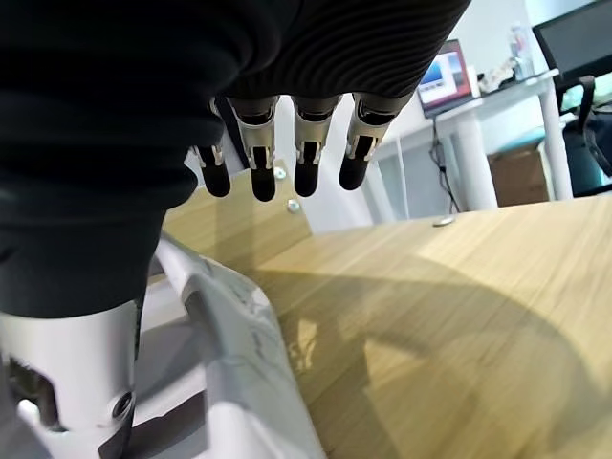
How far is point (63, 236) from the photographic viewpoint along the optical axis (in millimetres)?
53

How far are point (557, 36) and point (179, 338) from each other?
1702mm

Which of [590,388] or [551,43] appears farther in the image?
[551,43]

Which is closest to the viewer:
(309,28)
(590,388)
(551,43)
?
(309,28)

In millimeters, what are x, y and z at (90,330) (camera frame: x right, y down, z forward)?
(-42, 18, 64)

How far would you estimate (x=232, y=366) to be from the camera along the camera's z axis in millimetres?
87

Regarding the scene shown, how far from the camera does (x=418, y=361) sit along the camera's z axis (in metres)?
0.128

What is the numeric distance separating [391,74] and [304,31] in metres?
0.028

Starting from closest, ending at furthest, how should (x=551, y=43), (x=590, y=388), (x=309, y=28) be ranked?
(x=309, y=28)
(x=590, y=388)
(x=551, y=43)

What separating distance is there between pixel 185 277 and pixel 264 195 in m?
0.083

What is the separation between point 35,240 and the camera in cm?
5.2

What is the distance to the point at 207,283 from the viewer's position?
112 mm

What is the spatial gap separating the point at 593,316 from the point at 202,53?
0.155 m

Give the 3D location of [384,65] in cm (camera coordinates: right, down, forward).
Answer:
(2.3, -4.5, 7.6)

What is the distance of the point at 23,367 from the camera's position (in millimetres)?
63

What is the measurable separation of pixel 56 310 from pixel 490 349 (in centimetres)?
14.1

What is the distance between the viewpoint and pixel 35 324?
0.195 ft

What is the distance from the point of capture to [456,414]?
0.101 m

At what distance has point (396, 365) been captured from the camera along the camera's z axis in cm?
13.0

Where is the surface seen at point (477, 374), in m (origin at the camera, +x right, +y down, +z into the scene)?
(0.068, 0.048, 0.112)

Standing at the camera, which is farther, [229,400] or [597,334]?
[597,334]

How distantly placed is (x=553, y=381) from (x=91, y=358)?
5.29 inches
